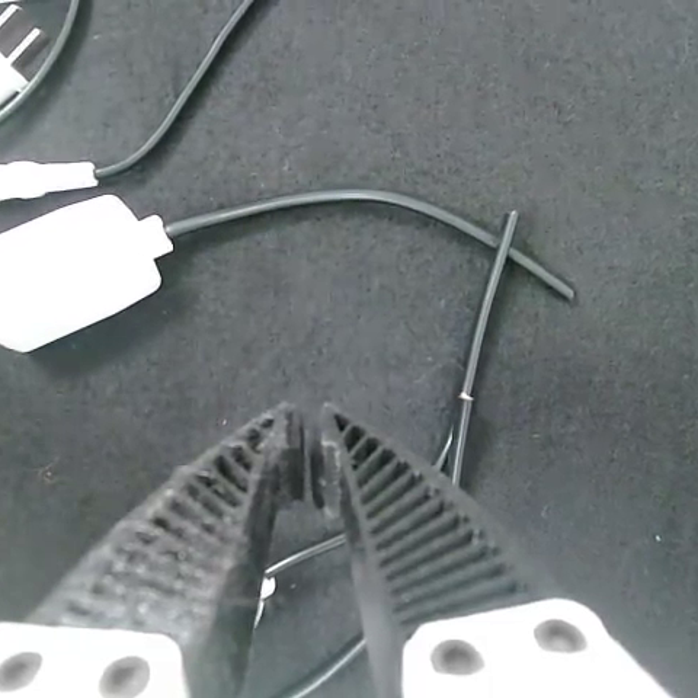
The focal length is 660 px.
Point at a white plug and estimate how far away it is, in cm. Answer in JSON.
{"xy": [76, 265], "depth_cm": 18.6}
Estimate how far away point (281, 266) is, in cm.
19.8
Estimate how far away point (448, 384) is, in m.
0.189
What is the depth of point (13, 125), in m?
0.213
